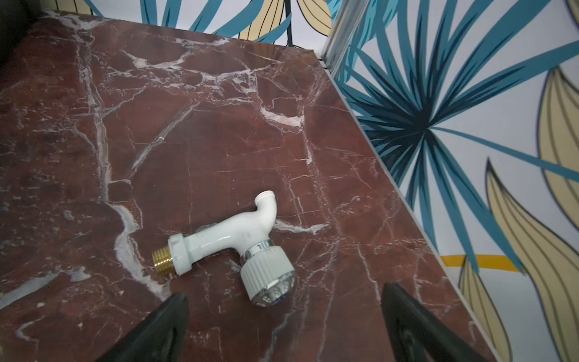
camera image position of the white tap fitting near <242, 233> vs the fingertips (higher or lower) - Higher.
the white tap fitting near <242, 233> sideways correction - Left 3.6 cm.
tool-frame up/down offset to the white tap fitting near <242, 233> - Down 2.4 cm.
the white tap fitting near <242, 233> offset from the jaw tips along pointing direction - 6.7 cm.
